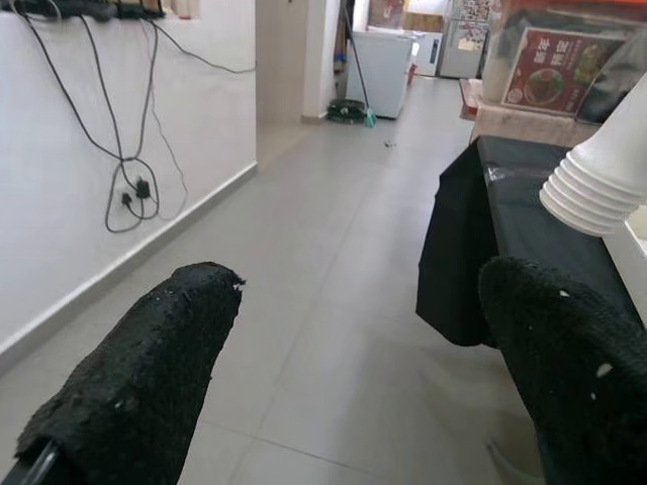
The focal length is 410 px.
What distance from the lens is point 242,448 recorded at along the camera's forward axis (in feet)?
3.175

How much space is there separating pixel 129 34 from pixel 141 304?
151.2cm

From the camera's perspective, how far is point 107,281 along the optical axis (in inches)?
56.81

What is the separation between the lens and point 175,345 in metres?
0.070

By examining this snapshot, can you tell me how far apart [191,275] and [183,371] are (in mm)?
22

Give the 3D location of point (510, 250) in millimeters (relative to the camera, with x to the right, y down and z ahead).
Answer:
(184, 9, 410)

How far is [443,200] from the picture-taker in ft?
2.812

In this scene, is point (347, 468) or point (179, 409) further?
point (347, 468)

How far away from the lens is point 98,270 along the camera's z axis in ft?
4.644

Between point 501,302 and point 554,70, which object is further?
point 554,70

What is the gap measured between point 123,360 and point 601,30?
49.38 inches

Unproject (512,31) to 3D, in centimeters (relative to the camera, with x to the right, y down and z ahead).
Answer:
(47.5, -53.5, 104.4)

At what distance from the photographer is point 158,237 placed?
1.672m

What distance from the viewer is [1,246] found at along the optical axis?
3.499ft

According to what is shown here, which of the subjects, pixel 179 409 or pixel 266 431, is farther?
pixel 266 431

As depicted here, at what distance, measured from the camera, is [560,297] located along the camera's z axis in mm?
75

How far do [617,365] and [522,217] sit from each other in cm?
45.3

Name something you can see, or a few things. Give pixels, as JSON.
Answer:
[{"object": "white appliance", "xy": [382, 71]}]
